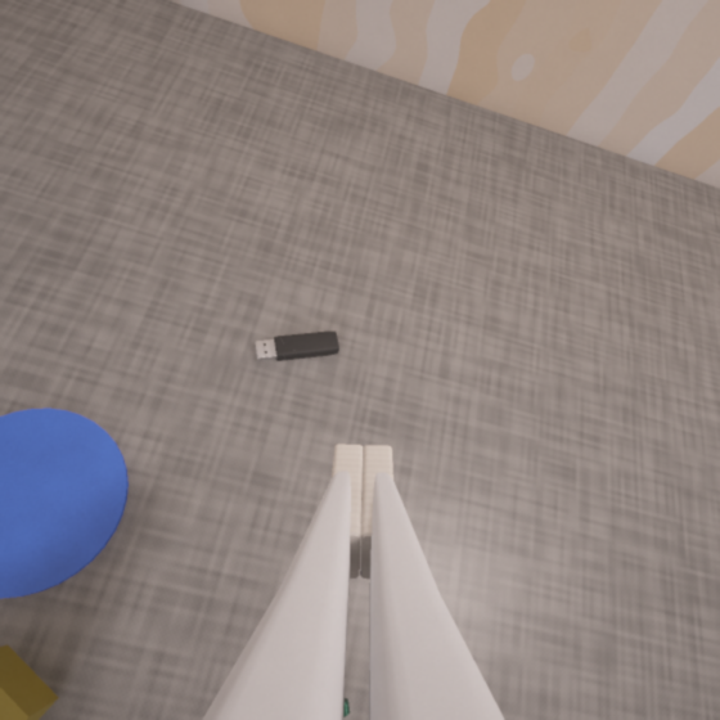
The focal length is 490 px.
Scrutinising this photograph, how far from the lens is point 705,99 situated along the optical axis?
0.42 meters

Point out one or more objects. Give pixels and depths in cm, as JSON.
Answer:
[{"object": "coaster", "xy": [55, 496], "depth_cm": 26.0}, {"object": "plug", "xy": [298, 346], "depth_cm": 31.5}]

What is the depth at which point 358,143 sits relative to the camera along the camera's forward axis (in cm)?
41.0

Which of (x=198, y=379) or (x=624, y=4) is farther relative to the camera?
(x=624, y=4)

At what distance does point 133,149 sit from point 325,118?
0.509 feet

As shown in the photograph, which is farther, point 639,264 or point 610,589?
point 639,264

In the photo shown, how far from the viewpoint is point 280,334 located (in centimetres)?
32.7

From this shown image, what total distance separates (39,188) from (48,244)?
4.7 cm

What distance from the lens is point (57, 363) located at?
0.29 metres

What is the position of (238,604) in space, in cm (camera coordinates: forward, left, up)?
(26.0, 6.4, -12.9)

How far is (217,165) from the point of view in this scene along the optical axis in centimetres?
37.2

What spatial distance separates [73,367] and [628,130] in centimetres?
49.8

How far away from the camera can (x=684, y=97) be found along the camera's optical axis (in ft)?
1.38

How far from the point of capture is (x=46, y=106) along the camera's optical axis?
0.36 meters

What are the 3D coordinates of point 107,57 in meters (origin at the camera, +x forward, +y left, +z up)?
(0.392, 0.201, 0.241)

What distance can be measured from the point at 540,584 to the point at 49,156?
1.415ft

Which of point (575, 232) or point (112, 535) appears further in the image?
point (575, 232)

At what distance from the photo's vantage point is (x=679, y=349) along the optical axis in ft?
1.29
